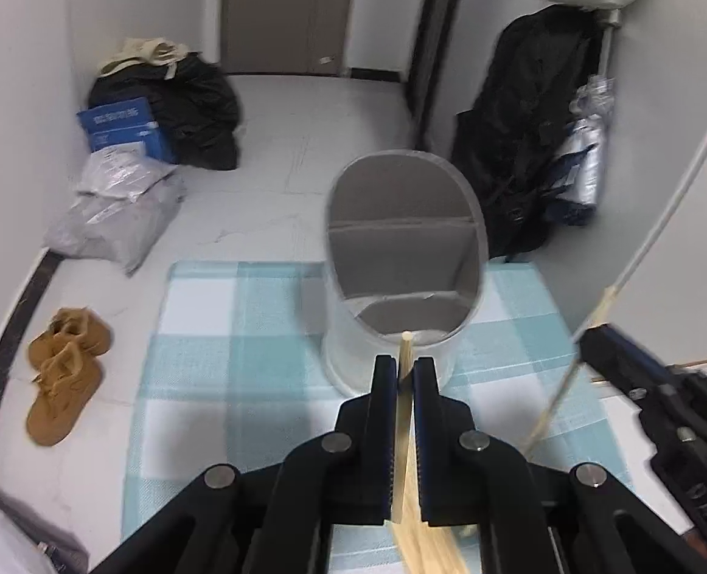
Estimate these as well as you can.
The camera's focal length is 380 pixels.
(1) At which pixel can you see the checked cloth, and how far away, in cm?
Solution: (232, 367), 31.6cm
(2) I want to know how far the grey holder is from the camera. Tell me briefly.
Solution: The z-distance from the camera to the grey holder is 26.3cm.
